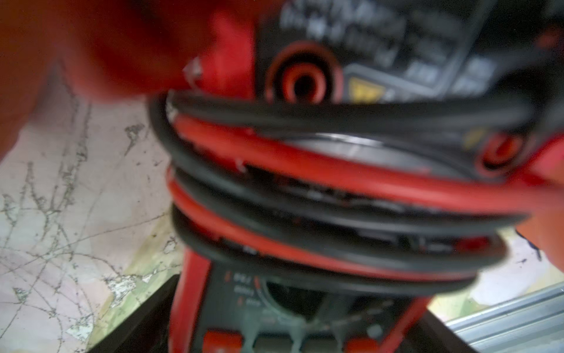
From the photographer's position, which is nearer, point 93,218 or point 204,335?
point 204,335

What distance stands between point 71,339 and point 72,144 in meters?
0.14

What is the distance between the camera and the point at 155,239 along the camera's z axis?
0.10m

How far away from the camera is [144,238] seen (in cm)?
10.3

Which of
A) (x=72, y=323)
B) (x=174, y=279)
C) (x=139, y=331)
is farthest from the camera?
(x=72, y=323)

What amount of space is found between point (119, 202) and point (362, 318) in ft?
0.36

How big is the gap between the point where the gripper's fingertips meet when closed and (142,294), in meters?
0.09

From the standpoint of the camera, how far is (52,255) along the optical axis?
0.10 metres

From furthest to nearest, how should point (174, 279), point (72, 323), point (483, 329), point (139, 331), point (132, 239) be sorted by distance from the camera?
point (483, 329), point (72, 323), point (132, 239), point (174, 279), point (139, 331)

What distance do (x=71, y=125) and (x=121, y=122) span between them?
0.02 metres

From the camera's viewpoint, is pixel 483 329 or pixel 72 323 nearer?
pixel 72 323

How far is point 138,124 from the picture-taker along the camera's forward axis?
0.260ft

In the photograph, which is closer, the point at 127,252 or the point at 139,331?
the point at 139,331

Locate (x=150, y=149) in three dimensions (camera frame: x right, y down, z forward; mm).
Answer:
(-54, -9, 84)

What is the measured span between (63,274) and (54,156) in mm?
69

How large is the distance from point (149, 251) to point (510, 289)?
25.8 cm

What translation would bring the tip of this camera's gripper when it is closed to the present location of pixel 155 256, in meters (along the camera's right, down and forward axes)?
(-0.067, -0.007, 0.013)

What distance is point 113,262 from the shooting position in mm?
107

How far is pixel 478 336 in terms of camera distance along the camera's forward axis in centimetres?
17.8

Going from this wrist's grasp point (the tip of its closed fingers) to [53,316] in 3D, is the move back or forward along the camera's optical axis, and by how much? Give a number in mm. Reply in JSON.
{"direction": "forward", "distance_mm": 26}

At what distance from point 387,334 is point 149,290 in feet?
0.41

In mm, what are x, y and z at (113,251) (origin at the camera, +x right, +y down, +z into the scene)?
(-87, 39, 104)

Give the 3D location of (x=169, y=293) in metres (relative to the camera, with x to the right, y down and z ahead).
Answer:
(-0.041, 0.044, 0.076)

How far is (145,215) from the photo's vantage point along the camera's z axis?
0.319 feet

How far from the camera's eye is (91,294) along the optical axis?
0.382ft

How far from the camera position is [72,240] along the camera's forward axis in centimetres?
9.9

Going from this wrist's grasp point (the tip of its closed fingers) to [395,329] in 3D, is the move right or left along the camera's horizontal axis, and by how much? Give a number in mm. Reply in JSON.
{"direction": "right", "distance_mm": 37}
